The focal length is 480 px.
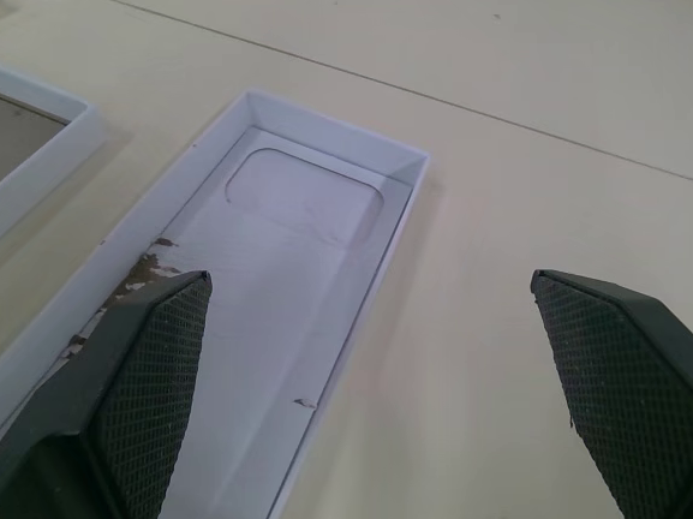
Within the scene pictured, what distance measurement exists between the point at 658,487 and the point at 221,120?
0.202 m

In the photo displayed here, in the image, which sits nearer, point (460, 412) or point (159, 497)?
point (159, 497)

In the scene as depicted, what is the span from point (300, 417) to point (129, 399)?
0.335 feet

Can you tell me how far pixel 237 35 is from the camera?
0.279 m

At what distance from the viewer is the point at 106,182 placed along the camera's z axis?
20.1cm

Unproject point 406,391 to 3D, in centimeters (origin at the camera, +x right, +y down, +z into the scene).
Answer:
(2.1, 4.6, 16.8)

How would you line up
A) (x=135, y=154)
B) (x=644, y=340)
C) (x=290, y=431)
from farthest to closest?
(x=135, y=154)
(x=290, y=431)
(x=644, y=340)

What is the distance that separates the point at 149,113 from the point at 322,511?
0.194 meters

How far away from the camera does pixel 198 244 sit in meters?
0.194

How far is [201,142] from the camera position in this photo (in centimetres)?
20.2

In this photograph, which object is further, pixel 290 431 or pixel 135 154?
pixel 135 154

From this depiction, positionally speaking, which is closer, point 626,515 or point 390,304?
point 626,515

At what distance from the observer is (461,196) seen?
9.02 inches

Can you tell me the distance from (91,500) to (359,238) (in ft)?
0.528

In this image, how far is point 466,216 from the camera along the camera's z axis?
8.71 inches

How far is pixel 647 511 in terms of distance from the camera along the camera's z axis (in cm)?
6.7

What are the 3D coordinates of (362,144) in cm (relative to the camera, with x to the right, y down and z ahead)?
(0.7, -5.4, 22.3)

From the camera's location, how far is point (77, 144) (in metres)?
0.200

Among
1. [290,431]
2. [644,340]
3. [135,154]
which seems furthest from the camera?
[135,154]

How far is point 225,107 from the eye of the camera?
0.241m

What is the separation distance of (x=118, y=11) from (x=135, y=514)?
30.2 centimetres

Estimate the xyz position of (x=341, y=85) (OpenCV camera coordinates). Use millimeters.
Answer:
(-3, -98, 266)

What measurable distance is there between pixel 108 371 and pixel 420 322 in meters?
0.138
